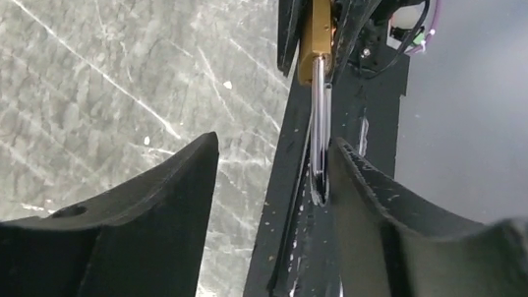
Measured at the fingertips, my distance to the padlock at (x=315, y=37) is 4.4 centimeters.
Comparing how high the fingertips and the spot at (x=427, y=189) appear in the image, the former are higher.
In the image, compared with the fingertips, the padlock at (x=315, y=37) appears higher.
